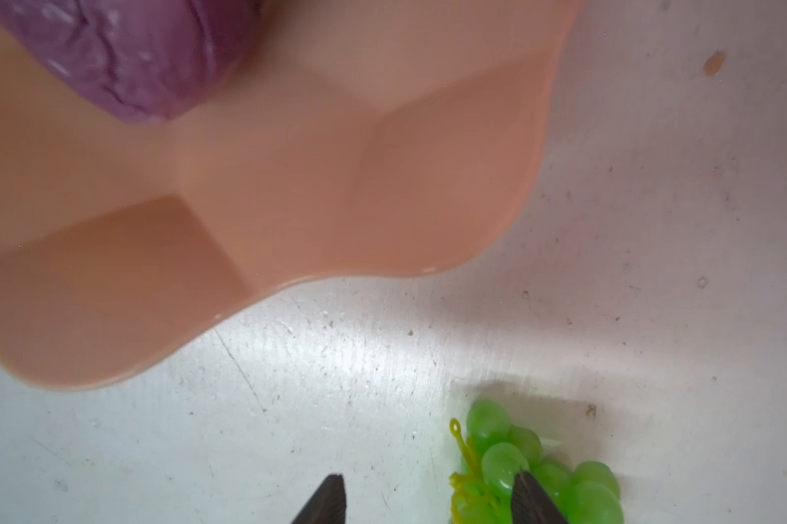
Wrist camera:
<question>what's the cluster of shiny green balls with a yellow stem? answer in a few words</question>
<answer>a bunch of toy grapes</answer>
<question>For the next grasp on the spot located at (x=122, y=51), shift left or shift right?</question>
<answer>left</answer>
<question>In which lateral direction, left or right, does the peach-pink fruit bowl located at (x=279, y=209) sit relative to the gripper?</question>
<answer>left</answer>
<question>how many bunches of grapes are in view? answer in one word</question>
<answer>one</answer>
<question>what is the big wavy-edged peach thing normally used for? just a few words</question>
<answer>holding fruit or other food</answer>
